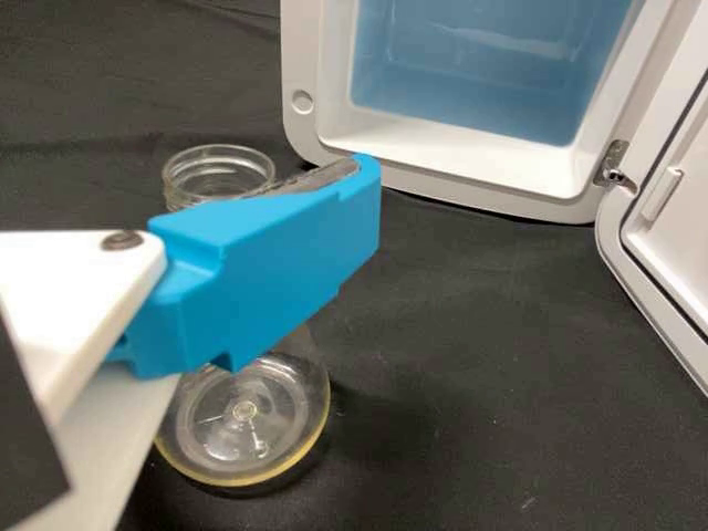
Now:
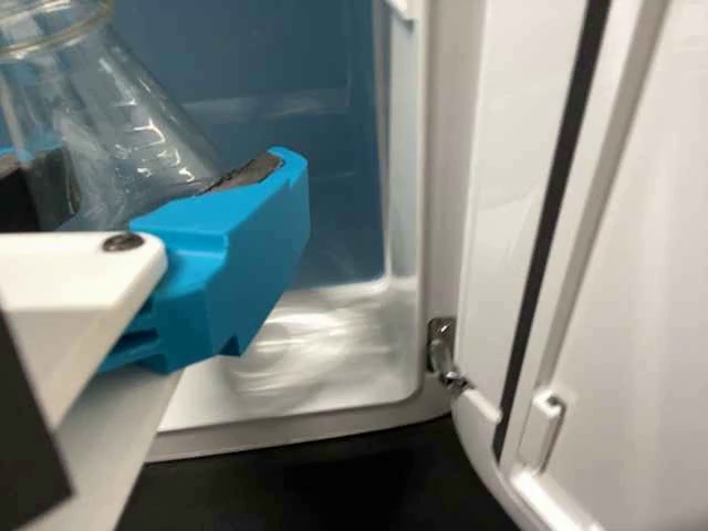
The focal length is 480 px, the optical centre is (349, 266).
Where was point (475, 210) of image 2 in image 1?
[675, 59]
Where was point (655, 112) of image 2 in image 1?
out of view
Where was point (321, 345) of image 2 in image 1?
[520, 165]
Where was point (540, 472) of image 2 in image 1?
[648, 229]
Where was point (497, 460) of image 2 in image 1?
[621, 226]
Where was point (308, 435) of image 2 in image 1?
[498, 206]
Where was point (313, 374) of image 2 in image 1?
[513, 174]
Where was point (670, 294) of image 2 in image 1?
out of view
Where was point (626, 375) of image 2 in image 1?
out of view
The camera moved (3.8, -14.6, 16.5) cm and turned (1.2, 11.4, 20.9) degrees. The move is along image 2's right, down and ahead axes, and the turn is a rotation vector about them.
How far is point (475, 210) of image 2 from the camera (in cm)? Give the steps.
In image 1: (675, 59)
Lens distortion: small
With the camera's turn undone = (675, 59) rotated by (-1.2, -11.4, -20.9) degrees = (470, 12)
Disparity in y = 12 − 210 = -198 px
Pixels from centre = 12 − 266 = -254 px
Depth = (focal length × move down − pixels from centre × move ahead) / disparity = (480 × (-14.6) − (-254) × 16.5) / (-198) = (-7008 − (-4191)) / (-198) = -2817 / (-198) = 14.2 cm
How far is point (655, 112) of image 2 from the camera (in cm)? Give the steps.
In image 1: out of view, so can't triangulate
Depth ≈ 9.4 cm
